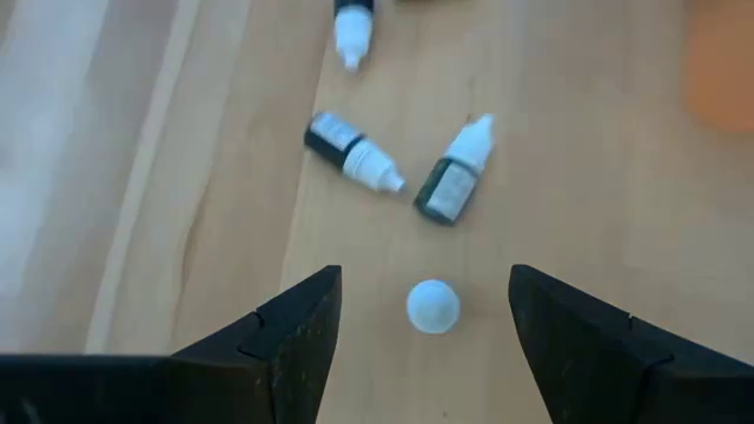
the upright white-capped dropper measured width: 18 millimeters
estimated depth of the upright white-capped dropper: 116 millimeters
